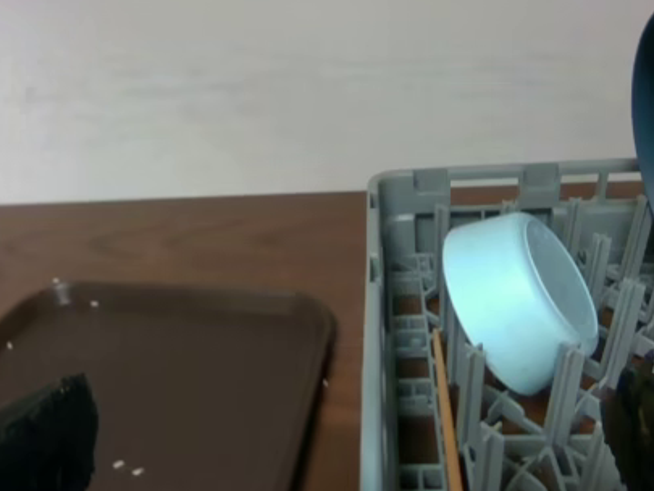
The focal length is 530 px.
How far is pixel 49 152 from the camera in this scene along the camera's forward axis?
25.51 inches

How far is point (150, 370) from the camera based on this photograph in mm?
419

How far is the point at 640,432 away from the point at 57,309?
1.681 ft

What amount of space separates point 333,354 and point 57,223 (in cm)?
41.4

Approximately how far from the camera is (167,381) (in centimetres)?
40.7

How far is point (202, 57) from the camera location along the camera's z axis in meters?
0.57

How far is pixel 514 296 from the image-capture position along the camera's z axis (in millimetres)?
292

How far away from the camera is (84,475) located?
3.76 inches

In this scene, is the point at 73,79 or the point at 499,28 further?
the point at 73,79

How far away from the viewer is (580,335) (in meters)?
0.30

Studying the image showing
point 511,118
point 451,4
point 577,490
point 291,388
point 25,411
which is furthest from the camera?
point 511,118

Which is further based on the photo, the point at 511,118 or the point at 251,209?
the point at 251,209

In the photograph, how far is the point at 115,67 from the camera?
58.1 centimetres

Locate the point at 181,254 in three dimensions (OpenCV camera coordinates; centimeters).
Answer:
(-15.3, 0.9, 55.9)

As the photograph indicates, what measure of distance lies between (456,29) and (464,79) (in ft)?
0.18

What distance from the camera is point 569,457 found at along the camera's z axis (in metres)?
0.31

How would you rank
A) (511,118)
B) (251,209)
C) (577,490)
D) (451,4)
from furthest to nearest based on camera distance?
(251,209)
(511,118)
(451,4)
(577,490)

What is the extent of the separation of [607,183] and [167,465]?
425mm

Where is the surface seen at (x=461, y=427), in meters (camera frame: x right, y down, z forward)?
(0.080, 0.108, 0.313)

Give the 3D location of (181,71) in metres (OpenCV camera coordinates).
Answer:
(-0.160, -0.192, 0.576)

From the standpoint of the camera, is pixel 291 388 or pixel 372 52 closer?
pixel 291 388

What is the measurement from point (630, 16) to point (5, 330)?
0.67 metres

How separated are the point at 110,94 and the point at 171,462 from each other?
42.8 centimetres
